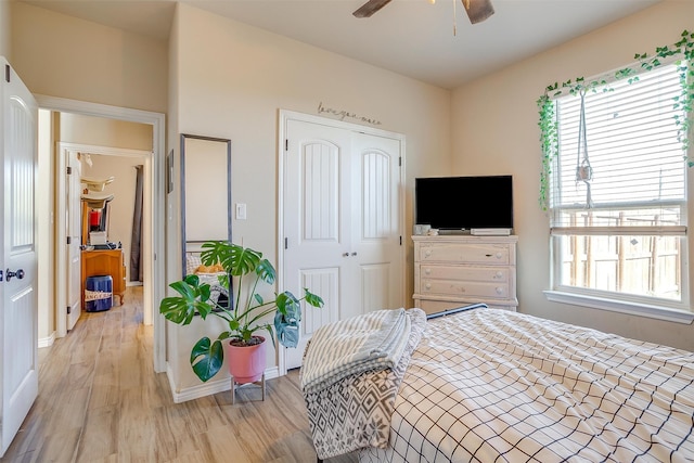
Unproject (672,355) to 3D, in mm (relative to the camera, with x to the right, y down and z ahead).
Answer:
(1361, 516, 1391)

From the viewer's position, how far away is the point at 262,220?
8.76 ft

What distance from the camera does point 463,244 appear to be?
3.02m

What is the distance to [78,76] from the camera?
97.3 inches

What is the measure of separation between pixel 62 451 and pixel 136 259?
20.4 ft

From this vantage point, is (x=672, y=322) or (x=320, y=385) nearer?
(x=320, y=385)

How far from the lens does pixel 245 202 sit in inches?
102

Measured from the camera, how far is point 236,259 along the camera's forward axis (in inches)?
88.9

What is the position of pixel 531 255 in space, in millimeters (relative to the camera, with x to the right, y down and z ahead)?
(1735, 224, 3123)

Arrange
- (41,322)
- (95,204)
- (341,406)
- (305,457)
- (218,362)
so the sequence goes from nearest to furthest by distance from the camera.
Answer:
(341,406)
(305,457)
(218,362)
(41,322)
(95,204)

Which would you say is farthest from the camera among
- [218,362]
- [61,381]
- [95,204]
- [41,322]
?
[95,204]

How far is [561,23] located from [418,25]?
3.61 feet

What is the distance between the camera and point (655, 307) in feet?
7.64

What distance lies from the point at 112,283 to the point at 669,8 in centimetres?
689

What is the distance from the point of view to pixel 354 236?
10.3 feet

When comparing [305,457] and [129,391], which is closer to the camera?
[305,457]

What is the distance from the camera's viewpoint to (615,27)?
101 inches

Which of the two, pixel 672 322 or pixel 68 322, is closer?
pixel 672 322

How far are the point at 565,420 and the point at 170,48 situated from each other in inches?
131

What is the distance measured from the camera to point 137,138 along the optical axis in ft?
12.8

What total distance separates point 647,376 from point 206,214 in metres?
2.50

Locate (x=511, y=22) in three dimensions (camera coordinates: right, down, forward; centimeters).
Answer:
(127, -162, 257)

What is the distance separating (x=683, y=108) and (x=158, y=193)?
12.9 ft
